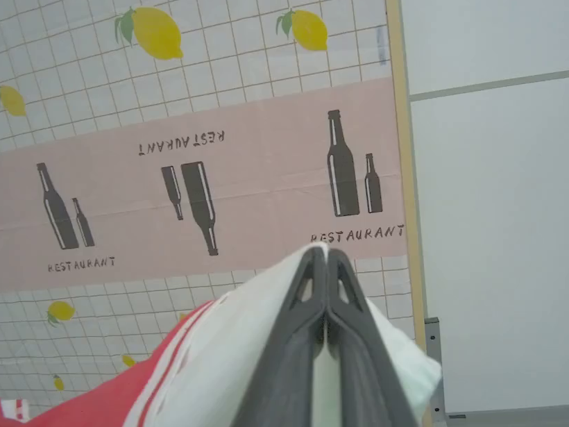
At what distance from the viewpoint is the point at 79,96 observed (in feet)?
2.231

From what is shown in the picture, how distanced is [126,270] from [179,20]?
49.9 cm

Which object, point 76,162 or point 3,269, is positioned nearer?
point 76,162

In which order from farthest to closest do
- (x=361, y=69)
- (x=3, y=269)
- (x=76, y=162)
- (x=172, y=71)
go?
(x=3, y=269)
(x=76, y=162)
(x=172, y=71)
(x=361, y=69)

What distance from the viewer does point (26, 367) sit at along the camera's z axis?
2.938 feet

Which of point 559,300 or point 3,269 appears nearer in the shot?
point 559,300

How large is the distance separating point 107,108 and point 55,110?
0.372ft

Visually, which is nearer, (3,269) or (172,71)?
(172,71)

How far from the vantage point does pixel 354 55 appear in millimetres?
562

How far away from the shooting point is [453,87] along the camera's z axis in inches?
27.49

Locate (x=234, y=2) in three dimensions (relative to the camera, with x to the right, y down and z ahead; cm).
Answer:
(-8.0, -35.0, 58.3)

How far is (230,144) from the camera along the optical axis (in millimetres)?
640

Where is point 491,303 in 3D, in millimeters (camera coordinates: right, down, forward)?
(503, 217, 779)

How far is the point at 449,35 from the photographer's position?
2.225ft

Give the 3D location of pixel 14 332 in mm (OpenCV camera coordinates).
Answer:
(-662, 295, 870)

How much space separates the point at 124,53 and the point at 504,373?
1112 mm

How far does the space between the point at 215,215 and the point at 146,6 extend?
0.382 metres

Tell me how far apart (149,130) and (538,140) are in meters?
0.792

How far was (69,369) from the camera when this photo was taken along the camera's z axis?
0.862m

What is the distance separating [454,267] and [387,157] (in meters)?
0.376

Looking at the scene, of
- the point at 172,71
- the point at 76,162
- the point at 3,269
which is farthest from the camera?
the point at 3,269

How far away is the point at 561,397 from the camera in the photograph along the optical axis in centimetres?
79.2

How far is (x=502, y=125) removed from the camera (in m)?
0.693
